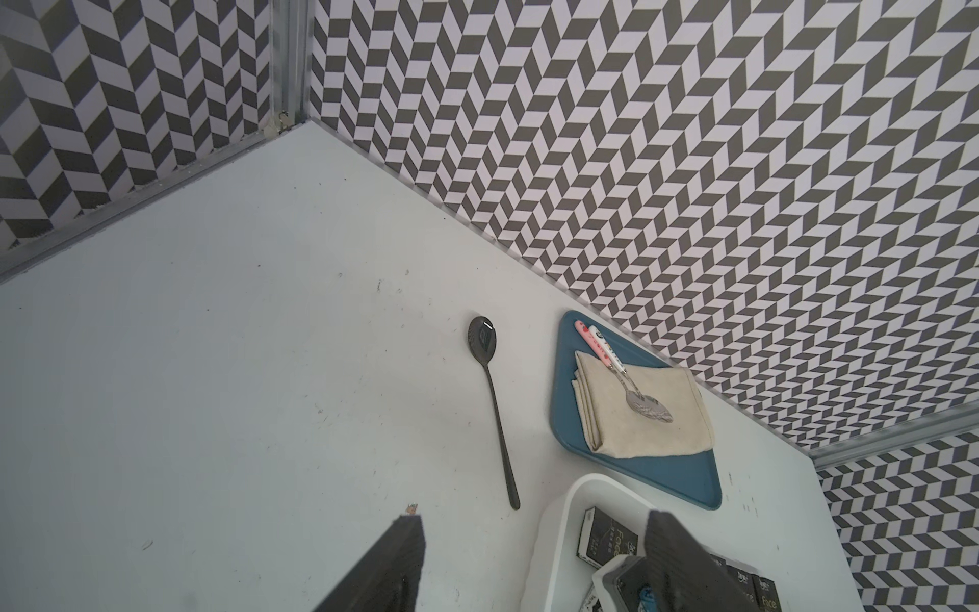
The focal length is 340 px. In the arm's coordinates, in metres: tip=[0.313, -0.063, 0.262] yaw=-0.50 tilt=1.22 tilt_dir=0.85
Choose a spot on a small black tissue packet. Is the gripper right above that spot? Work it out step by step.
Small black tissue packet: at (607, 540)
Spot straight below the gripper: (340, 583)
Offset right in the image ≈ 0.252 m
Offset up in the image ≈ 0.042 m
Image right, in the arm's axes = (cos(yaw), sin(yaw)) = (cos(-0.50), sin(-0.50)) = (0.878, -0.479)
Image up, in the arm's axes = (-sin(yaw), cos(yaw)) = (0.479, 0.878)
Move = offset right × image right + offset up × image up = 0.252 × (0.878, -0.479) + 0.042 × (0.479, 0.878) = (0.241, -0.084) m
Goal = tip + move = (0.313, -0.063) + (0.241, -0.084) = (0.554, -0.147) m
Length of the move = √(0.241² + (-0.084)²) = 0.255 m
Lined up (within 0.02 m)? 0.255 ≥ 0.02, so no
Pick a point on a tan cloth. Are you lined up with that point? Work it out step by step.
Tan cloth: at (623, 434)
Spot straight below the gripper: (340, 583)
Offset right in the image ≈ 0.308 m
Offset up in the image ≈ 0.162 m
Image right, in the arm's axes = (cos(yaw), sin(yaw)) = (cos(-0.50), sin(-0.50)) = (0.878, -0.479)
Image up, in the arm's axes = (-sin(yaw), cos(yaw)) = (0.479, 0.878)
Move = offset right × image right + offset up × image up = 0.308 × (0.878, -0.479) + 0.162 × (0.479, 0.878) = (0.348, -0.005) m
Goal = tip + move = (0.313, -0.063) + (0.348, -0.005) = (0.661, -0.068) m
Length of the move = √(0.348² + (-0.005)²) = 0.348 m
Lined up (within 0.02 m)? 0.348 ≥ 0.02, so no
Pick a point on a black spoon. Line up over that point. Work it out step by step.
Black spoon: at (481, 328)
Spot straight below the gripper: (340, 583)
Offset right in the image ≈ 0.092 m
Offset up in the image ≈ 0.252 m
Image right, in the arm's axes = (cos(yaw), sin(yaw)) = (cos(-0.50), sin(-0.50)) = (0.878, -0.479)
Image up, in the arm's axes = (-sin(yaw), cos(yaw)) = (0.479, 0.878)
Move = offset right × image right + offset up × image up = 0.092 × (0.878, -0.479) + 0.252 × (0.479, 0.878) = (0.201, 0.177) m
Goal = tip + move = (0.313, -0.063) + (0.201, 0.177) = (0.514, 0.114) m
Length of the move = √(0.201² + 0.177²) = 0.268 m
Already lined up (within 0.02 m)? 0.268 ≥ 0.02, so no
